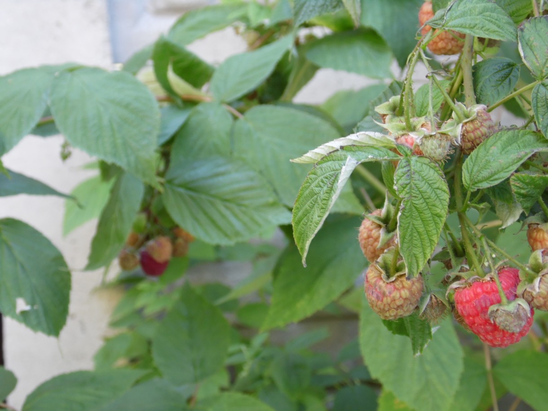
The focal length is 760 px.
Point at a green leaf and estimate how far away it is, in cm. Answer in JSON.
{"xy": [220, 201], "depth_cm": 38.0}
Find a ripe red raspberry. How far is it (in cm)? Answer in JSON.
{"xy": [481, 304], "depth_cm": 20.2}
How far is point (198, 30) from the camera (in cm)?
48.8
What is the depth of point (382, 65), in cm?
38.7
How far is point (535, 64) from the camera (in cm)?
21.4
